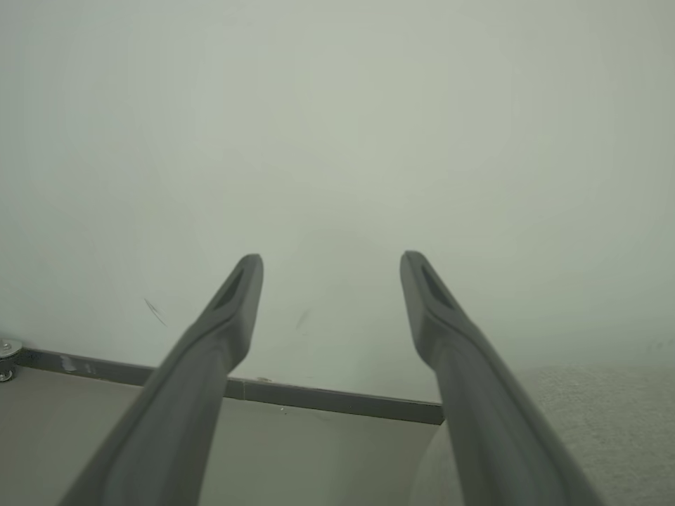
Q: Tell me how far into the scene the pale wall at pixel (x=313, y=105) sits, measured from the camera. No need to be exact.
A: 46 cm.
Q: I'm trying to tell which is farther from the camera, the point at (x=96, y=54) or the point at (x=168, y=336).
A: The point at (x=168, y=336).
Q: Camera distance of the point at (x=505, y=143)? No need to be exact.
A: 46 cm.
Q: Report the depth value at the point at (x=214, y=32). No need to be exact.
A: 44 cm.
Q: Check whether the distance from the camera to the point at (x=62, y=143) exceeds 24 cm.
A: Yes.
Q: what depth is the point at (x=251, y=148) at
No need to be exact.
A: 48 cm.
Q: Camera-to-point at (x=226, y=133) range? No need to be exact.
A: 48 cm.
